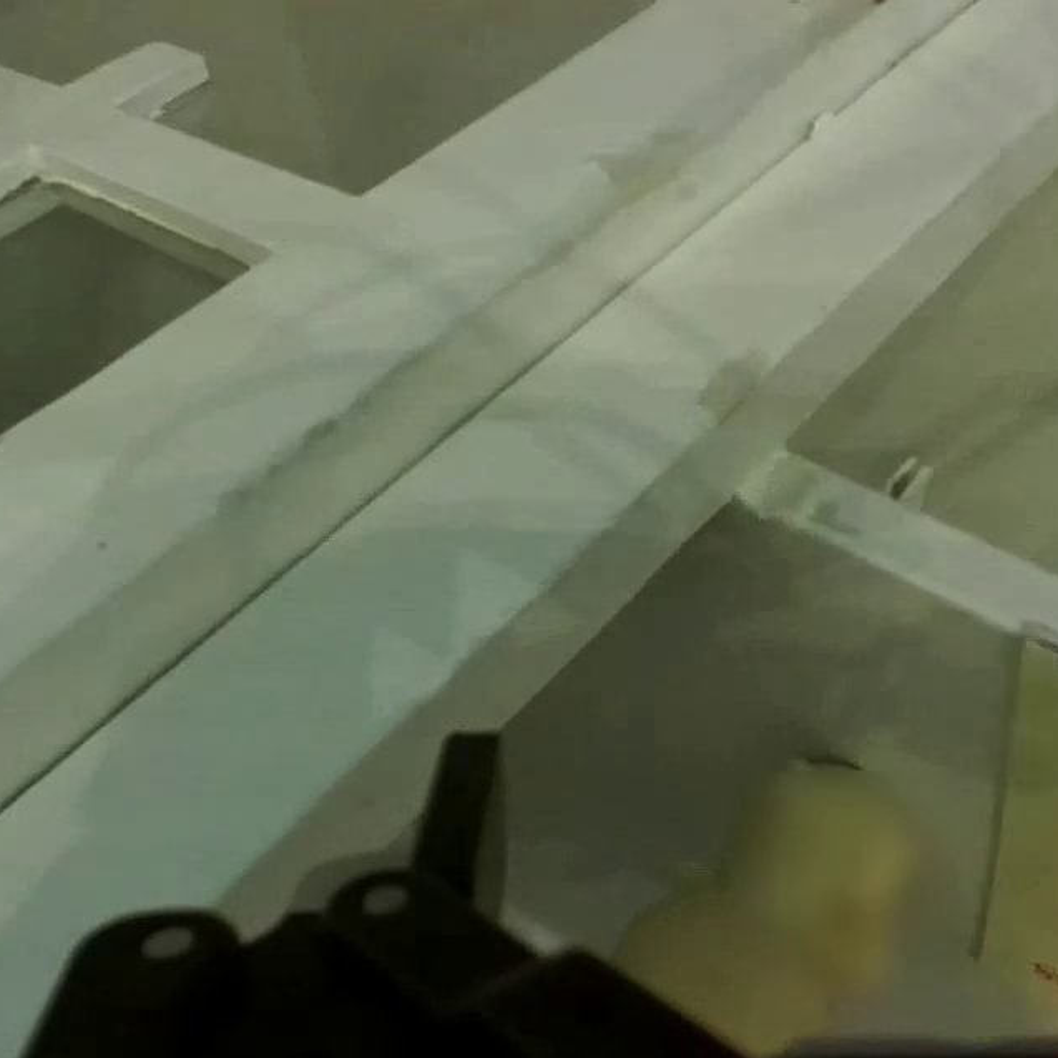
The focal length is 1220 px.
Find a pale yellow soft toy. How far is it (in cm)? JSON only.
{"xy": [759, 944], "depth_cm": 29.7}
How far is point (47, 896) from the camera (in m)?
0.200
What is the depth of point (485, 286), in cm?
25.9
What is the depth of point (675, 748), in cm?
38.0
